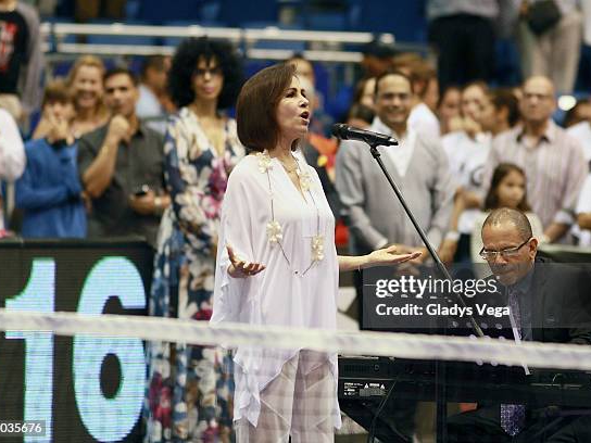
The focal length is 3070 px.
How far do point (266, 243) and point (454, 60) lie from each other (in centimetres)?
1757

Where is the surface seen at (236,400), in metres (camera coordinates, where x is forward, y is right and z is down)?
(12.33, -0.24, 0.72)

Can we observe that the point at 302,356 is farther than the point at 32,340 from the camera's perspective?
No

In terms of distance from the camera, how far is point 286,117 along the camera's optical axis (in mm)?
12576

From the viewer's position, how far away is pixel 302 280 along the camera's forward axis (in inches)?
484

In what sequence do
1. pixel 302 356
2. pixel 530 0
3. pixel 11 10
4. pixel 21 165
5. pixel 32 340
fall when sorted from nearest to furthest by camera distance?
pixel 302 356 < pixel 32 340 < pixel 21 165 < pixel 11 10 < pixel 530 0

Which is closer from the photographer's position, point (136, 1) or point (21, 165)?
point (21, 165)

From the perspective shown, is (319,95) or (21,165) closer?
(21,165)

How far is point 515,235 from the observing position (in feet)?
44.1

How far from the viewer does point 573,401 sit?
12.1 meters

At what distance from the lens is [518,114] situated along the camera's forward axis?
82.3 feet

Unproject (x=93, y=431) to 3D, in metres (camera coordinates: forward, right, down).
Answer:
(14.75, -0.97, 1.01)

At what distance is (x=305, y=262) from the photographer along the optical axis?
1229 cm

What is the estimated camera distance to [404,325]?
44.3 ft

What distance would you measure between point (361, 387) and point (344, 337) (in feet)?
7.21

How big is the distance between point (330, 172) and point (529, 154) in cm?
168

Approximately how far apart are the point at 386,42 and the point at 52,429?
1540cm

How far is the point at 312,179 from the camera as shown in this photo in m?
12.6

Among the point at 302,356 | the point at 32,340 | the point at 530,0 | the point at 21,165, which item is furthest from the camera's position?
the point at 530,0

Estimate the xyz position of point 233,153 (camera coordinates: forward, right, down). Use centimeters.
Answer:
(1745, -36, -39)

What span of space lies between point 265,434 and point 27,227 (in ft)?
29.9

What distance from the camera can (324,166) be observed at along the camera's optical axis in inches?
781

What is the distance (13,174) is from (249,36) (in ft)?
27.7
